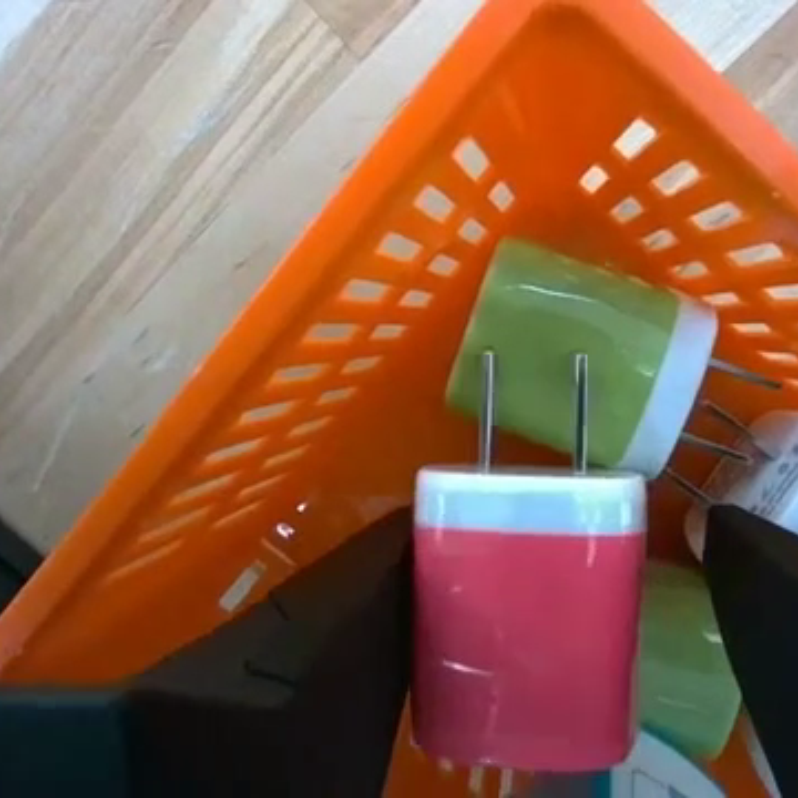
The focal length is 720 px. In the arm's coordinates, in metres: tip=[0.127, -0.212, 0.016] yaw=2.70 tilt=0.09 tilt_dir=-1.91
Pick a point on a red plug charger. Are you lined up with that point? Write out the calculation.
Red plug charger: pixel (526, 621)
Where the gripper would land: (571, 531)
Offset right in the image: about -0.008 m
Offset up in the image: about 0.001 m
Image right, in the arm's axes = (cos(yaw), sin(yaw)) = (cos(2.70), sin(2.70)) = (-0.904, 0.427)
Image up, in the arm's axes = (-sin(yaw), cos(yaw)) = (-0.427, -0.904)
Move = offset right * image right + offset up * image up = -0.008 * (-0.904, 0.427) + 0.001 * (-0.427, -0.904) = (0.007, -0.004) m
New position = tip + move = (0.127, -0.212) + (0.007, -0.004) = (0.134, -0.216) m
Distance to move = sqrt(0.007^2 + (-0.004)^2) = 0.008 m
Lined up (within 0.02 m)? 0.008 < 0.02, so yes
